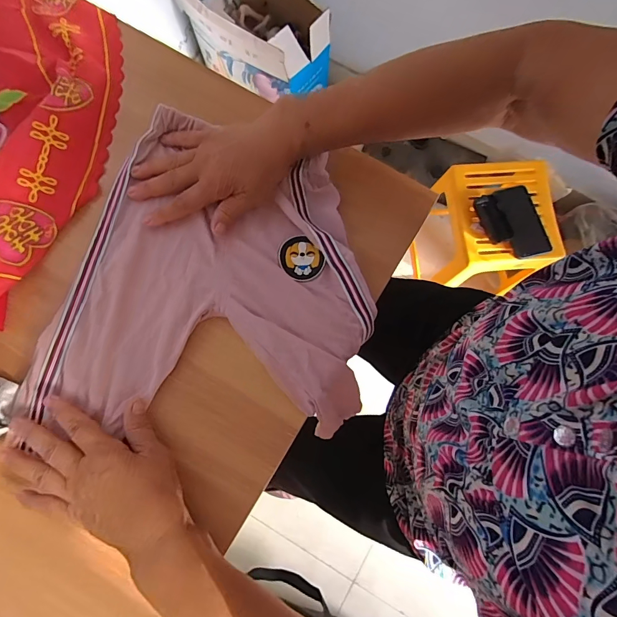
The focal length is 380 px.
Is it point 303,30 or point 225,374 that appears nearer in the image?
point 225,374

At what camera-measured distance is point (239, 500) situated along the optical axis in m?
0.348

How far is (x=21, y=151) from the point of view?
1.227ft

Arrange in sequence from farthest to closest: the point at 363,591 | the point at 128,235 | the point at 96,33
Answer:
the point at 363,591 → the point at 96,33 → the point at 128,235

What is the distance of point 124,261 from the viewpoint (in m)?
0.386

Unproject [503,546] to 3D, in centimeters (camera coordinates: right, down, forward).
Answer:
(12.5, 15.3, 24.4)

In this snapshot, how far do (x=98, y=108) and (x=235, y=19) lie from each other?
0.925 m

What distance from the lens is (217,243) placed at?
1.257 feet

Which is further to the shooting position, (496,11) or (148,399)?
(496,11)

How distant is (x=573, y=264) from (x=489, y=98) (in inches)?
6.07

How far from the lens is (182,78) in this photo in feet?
1.442

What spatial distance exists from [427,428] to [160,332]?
27.6cm

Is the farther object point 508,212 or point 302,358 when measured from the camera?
point 508,212

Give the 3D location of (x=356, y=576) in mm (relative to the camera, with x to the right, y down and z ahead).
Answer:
(127, 703, 998)

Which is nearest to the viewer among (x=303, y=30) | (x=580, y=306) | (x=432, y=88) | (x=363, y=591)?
(x=580, y=306)

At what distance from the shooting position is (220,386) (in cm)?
36.7

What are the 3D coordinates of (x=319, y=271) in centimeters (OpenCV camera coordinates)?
(1.1, -3.8, 38.7)

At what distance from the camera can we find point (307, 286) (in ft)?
1.246

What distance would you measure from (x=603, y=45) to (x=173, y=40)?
119.7 cm

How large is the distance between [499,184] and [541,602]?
2.758 feet

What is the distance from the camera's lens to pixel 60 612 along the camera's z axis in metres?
0.328

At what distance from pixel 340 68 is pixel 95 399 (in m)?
1.270

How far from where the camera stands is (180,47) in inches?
44.57
